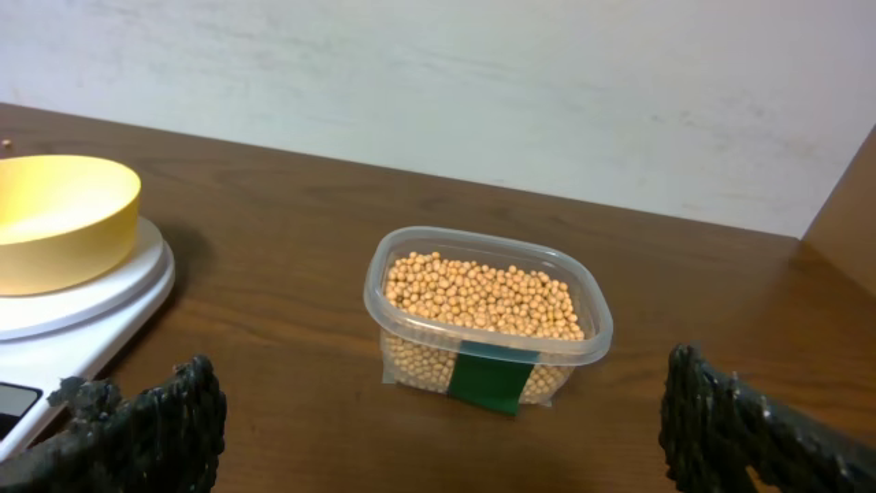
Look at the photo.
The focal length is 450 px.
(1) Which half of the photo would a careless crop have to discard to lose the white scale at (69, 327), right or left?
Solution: left
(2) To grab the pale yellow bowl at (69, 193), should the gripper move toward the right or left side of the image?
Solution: left
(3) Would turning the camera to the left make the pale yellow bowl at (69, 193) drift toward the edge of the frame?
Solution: no
